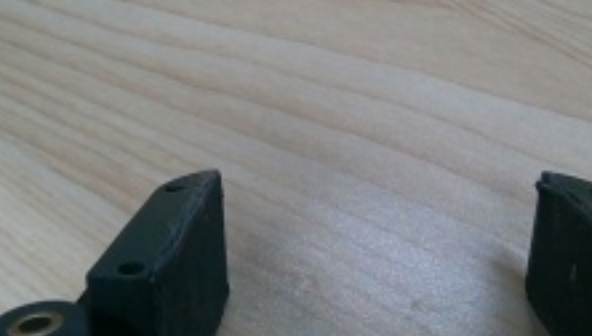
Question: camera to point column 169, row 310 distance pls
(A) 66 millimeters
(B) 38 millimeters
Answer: (A)

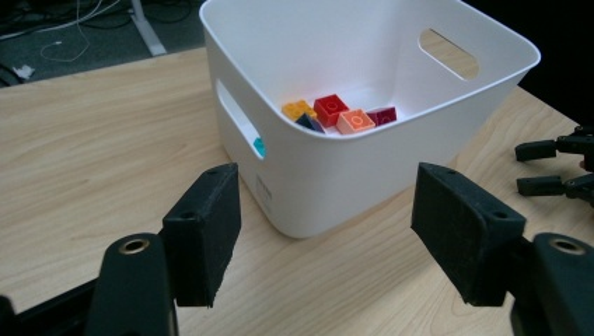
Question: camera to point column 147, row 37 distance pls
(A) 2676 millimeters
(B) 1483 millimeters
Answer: (B)

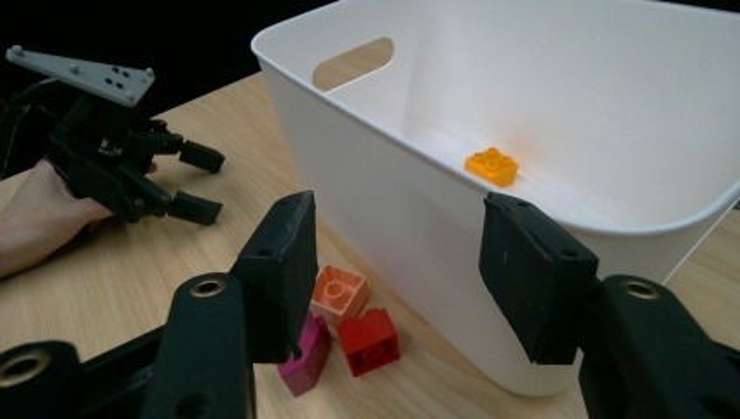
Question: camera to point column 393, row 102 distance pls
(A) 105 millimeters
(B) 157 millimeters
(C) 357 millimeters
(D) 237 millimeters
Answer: (C)

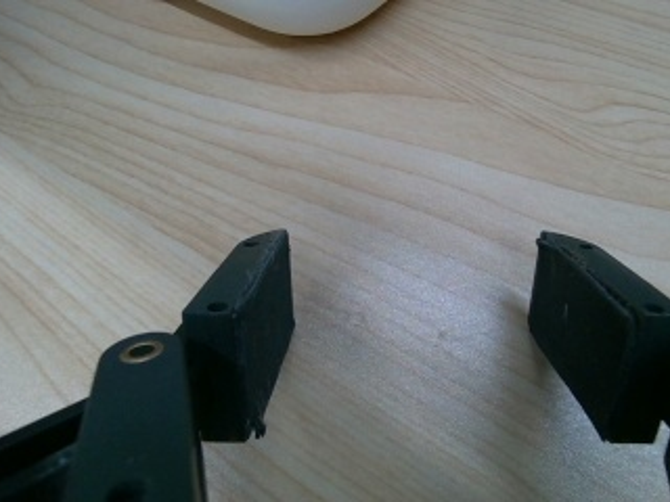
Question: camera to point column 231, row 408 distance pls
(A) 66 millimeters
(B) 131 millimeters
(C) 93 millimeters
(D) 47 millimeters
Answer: (A)

